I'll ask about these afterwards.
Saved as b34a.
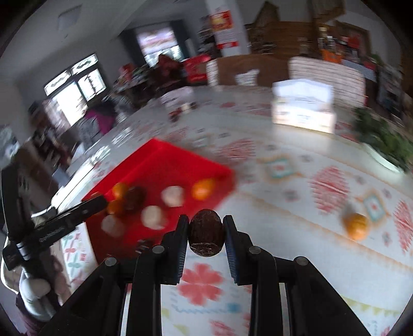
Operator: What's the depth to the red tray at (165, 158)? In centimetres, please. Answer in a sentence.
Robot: From the viewpoint of this photo, the red tray at (165, 158) is 33.6 cm away.
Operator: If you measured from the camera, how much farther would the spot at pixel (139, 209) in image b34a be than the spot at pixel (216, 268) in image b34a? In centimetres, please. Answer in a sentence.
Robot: Depth-wise, the spot at pixel (139, 209) in image b34a exceeds the spot at pixel (216, 268) in image b34a by 9.1 cm.
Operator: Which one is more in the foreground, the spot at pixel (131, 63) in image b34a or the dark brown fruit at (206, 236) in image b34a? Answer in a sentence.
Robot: In the depth comparison of the spot at pixel (131, 63) in image b34a and the dark brown fruit at (206, 236) in image b34a, the closer one is the dark brown fruit at (206, 236) in image b34a.
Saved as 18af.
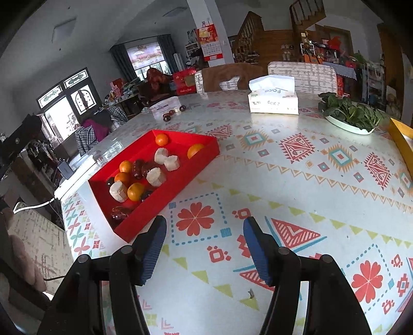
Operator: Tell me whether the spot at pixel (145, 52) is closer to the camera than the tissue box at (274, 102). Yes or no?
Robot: no
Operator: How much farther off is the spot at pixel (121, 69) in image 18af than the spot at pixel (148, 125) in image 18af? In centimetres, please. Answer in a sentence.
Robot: The distance from the camera to the spot at pixel (121, 69) in image 18af exceeds that to the spot at pixel (148, 125) in image 18af by 333.3 cm.
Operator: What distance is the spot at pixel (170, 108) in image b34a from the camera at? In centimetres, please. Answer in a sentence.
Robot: Looking through the camera, the spot at pixel (170, 108) in image b34a is about 59.1 cm away.
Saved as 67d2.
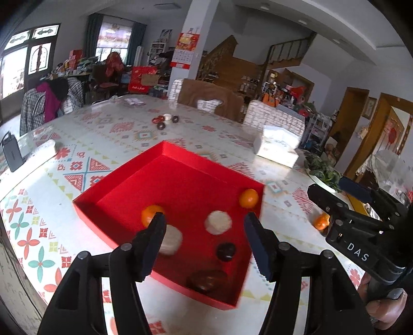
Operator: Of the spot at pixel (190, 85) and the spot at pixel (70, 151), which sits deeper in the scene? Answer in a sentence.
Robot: Of the spot at pixel (190, 85) and the spot at pixel (70, 151), the camera is farther from the spot at pixel (190, 85).
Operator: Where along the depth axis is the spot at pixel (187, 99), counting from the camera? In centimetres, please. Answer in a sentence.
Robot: In this image, the depth of the spot at pixel (187, 99) is roughly 90.8 cm.
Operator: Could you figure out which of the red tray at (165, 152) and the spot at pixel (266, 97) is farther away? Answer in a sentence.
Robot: Of the red tray at (165, 152) and the spot at pixel (266, 97), the one farther from the camera is the spot at pixel (266, 97).
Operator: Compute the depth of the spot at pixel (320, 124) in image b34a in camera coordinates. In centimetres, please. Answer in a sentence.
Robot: Seen from the camera, the spot at pixel (320, 124) in image b34a lies at a depth of 25.3 cm.
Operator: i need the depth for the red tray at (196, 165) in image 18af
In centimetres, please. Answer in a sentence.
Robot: The camera is separated from the red tray at (196, 165) in image 18af by 26.4 cm.
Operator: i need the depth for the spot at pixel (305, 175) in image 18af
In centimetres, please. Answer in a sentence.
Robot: Looking through the camera, the spot at pixel (305, 175) in image 18af is about 20.5 cm away.
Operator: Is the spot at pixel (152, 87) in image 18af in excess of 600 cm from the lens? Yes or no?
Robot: no
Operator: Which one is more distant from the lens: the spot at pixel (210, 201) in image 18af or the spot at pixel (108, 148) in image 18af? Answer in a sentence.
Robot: Between the spot at pixel (210, 201) in image 18af and the spot at pixel (108, 148) in image 18af, the one lying at greater depth is the spot at pixel (108, 148) in image 18af.
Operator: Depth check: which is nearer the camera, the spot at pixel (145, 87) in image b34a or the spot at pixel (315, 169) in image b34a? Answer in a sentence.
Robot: Between the spot at pixel (315, 169) in image b34a and the spot at pixel (145, 87) in image b34a, the nearer to the camera turns out to be the spot at pixel (315, 169) in image b34a.
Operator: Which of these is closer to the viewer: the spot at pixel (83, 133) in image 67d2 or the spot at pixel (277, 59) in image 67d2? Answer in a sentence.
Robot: Out of the spot at pixel (83, 133) in image 67d2 and the spot at pixel (277, 59) in image 67d2, closest to the camera is the spot at pixel (83, 133) in image 67d2.
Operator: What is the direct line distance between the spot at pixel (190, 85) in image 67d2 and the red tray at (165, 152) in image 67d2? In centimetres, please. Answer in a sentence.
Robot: A string stretched from the spot at pixel (190, 85) in image 67d2 to the red tray at (165, 152) in image 67d2 would measure 73.9 cm.
